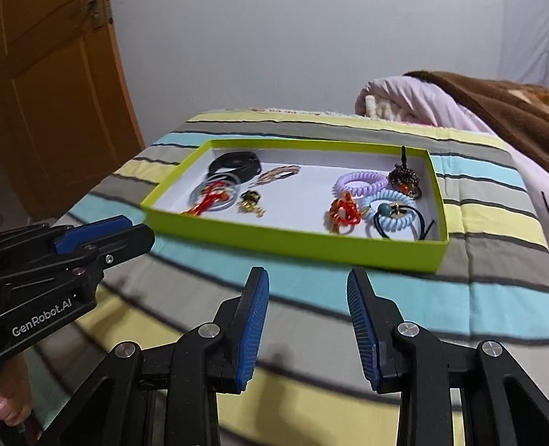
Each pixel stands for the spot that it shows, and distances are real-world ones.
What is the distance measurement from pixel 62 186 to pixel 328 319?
1516 millimetres

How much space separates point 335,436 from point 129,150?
118.1 cm

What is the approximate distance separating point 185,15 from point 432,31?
122.3 centimetres

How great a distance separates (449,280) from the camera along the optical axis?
18.8 centimetres

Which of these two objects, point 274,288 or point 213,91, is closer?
point 274,288

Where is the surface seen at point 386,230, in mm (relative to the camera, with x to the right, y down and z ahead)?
(97, 7, 235)

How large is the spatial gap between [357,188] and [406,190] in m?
0.052

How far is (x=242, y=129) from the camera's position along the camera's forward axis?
456 millimetres

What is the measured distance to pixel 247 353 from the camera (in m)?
0.081

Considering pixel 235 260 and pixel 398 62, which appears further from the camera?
pixel 398 62

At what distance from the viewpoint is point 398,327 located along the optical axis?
7.6 centimetres

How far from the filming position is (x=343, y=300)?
0.197 m

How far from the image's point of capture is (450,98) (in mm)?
491

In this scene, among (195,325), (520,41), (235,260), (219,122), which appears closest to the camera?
(195,325)

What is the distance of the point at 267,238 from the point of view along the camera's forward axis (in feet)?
0.740

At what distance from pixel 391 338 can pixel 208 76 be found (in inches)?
53.91

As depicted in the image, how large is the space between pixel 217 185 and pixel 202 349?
0.248 meters

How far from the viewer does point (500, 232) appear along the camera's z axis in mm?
204

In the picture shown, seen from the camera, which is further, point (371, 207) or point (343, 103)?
point (343, 103)

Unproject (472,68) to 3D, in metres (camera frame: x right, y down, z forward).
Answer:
(1.131, -0.895, 1.174)

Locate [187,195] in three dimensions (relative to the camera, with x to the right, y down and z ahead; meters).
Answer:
(-0.105, -0.032, 0.329)

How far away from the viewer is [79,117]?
92.9cm

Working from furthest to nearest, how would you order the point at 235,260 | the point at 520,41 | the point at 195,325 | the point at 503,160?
the point at 520,41
the point at 503,160
the point at 235,260
the point at 195,325
